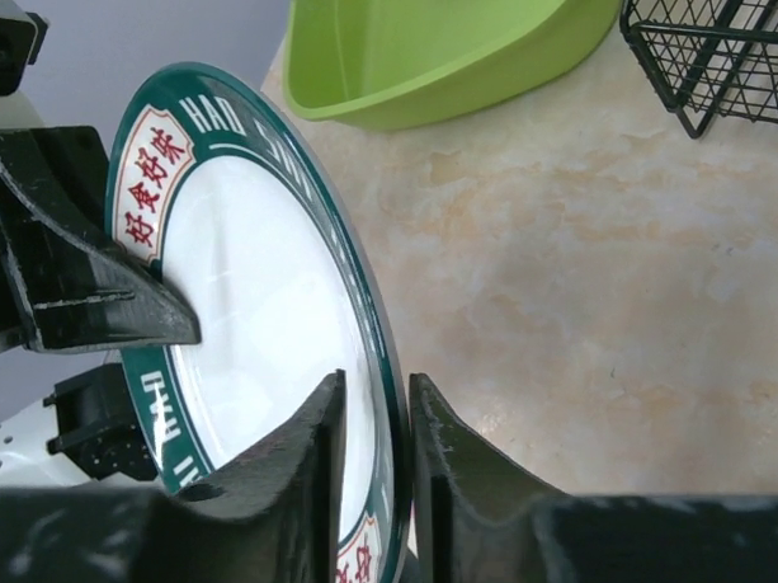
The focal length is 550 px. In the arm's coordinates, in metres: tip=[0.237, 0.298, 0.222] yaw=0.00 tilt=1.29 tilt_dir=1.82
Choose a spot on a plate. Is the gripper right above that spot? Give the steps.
Plate: at (222, 210)
Spot straight below the gripper: (377, 384)
Offset right in the picture ≈ -0.064 m
Offset up in the picture ≈ 0.070 m
Picture right, in the arm's axes = (cos(yaw), sin(yaw)) = (cos(0.00), sin(0.00)) = (1.000, 0.000)
Picture up, in the arm's axes = (-sin(yaw), cos(yaw)) = (0.000, 1.000)
Move = offset right · picture right + offset up · picture up = -0.064 · (1.000, 0.000) + 0.070 · (0.000, 1.000) = (-0.064, 0.070) m
Target = tip + move = (0.237, 0.298) + (-0.064, 0.070) = (0.173, 0.368) m
Length of the move = √((-0.064)² + 0.070²) = 0.095 m
Lined up (within 0.02 m)? 0.095 ≥ 0.02, so no
